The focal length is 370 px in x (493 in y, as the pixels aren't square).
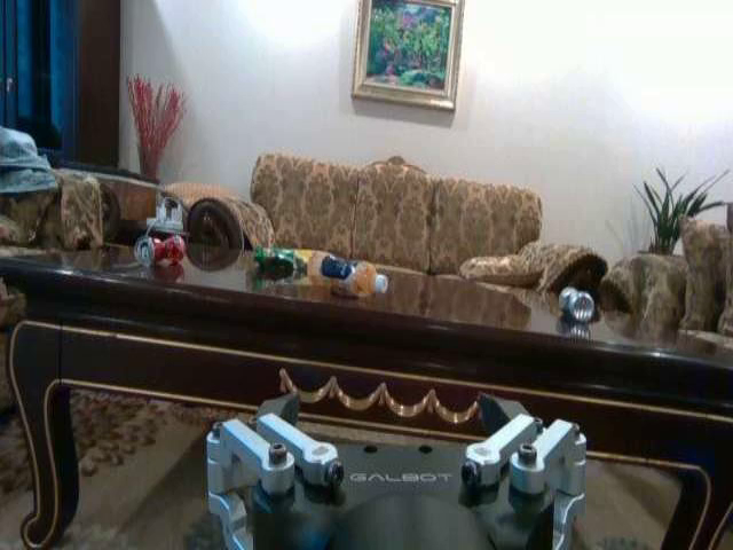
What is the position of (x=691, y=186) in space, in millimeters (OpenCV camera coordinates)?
(2444, -538, 2811)

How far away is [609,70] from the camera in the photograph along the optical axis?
276.8 cm

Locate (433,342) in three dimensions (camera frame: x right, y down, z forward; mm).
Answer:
(134, 98, 789)

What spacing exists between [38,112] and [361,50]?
7.358 ft

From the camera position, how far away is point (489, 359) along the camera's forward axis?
80.4cm

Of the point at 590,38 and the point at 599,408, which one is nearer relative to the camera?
the point at 599,408

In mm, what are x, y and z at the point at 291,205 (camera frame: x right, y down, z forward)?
(-547, -390, 2575)

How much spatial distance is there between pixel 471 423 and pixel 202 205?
5.617 ft

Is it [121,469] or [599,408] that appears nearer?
[599,408]

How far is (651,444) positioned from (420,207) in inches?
75.33

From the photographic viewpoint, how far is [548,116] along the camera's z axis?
281.4cm

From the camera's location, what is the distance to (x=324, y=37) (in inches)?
110.44

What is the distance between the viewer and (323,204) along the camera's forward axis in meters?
2.585

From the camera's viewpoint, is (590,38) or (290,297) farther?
(590,38)

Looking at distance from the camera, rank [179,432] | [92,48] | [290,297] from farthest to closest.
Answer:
[92,48] > [179,432] > [290,297]

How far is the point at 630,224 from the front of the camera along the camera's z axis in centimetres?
285.2

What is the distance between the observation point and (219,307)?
792 millimetres

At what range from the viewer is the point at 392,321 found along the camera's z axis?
2.563 ft

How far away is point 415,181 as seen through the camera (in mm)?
2616

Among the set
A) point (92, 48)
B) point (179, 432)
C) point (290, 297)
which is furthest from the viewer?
point (92, 48)

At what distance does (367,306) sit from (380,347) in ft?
0.242

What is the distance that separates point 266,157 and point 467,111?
60.18 inches

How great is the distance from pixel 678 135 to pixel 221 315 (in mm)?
3425
